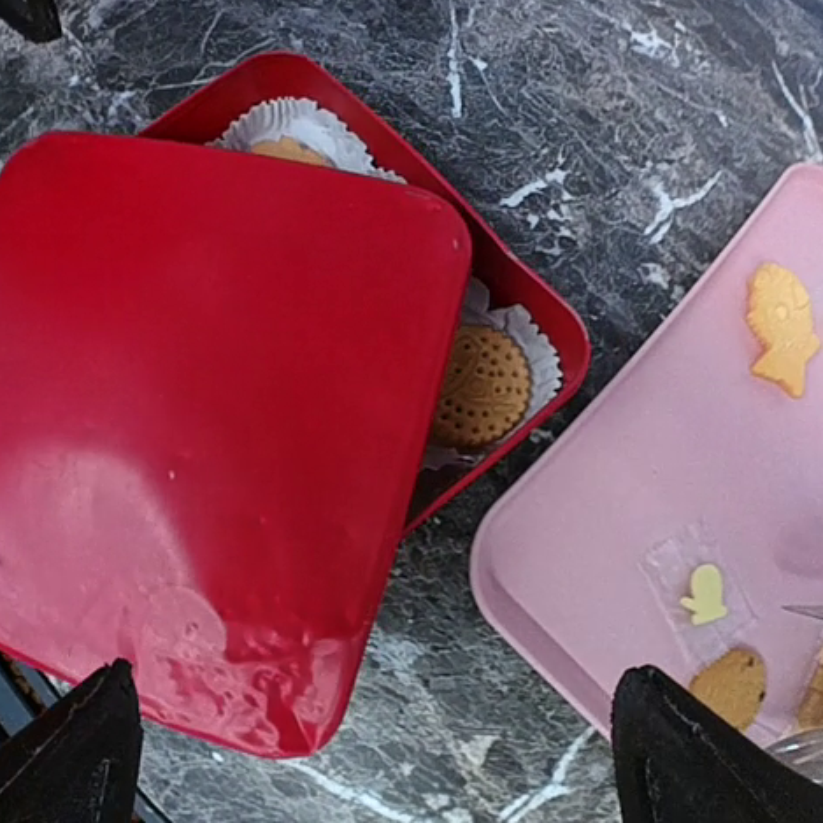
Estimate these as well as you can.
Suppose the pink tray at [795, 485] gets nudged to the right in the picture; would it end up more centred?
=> No
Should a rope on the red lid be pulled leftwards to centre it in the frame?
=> No
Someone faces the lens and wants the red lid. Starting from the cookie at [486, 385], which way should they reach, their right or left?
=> Right
